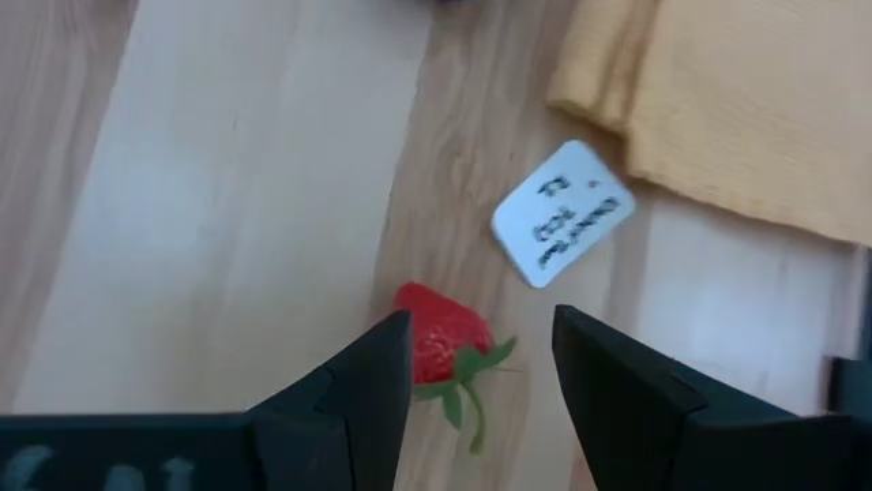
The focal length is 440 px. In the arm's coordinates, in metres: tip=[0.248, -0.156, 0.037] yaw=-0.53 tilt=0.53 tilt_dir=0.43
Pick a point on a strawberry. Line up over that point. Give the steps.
Strawberry: at (439, 336)
Where the gripper would land: (455, 321)
Error right in the image ≈ -0.005 m
Error up in the image ≈ -0.004 m
Image right, in the arm's axes = (cos(yaw), sin(yaw)) = (cos(-0.53), sin(-0.53)) = (0.863, -0.506)
Image up, in the arm's axes = (-sin(yaw), cos(yaw)) = (0.506, 0.863)
Move = error right · image right + error up · image up = -0.005 · (0.863, -0.506) + (-0.004) · (0.506, 0.863) = (-0.006, -0.001) m
New position = tip + move = (0.248, -0.156) + (-0.006, -0.001) = (0.242, -0.157) m
Length of the move = √((-0.006)² + (-0.001)²) = 0.006 m
Lined up before moving (within 0.02 m)? 0.006 < 0.02, so yes
